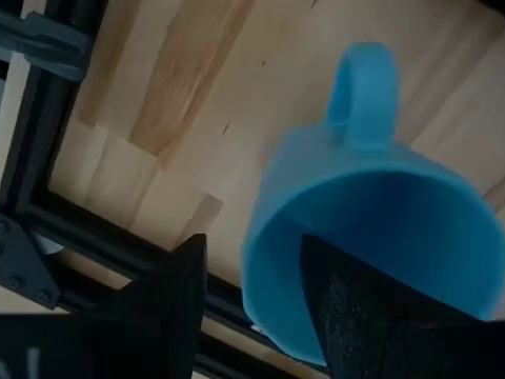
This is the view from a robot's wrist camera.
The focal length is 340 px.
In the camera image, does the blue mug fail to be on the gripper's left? Yes.
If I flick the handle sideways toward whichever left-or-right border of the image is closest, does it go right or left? Right.
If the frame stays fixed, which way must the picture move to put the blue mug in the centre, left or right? Left.
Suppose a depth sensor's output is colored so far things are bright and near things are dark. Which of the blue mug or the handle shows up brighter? The blue mug.
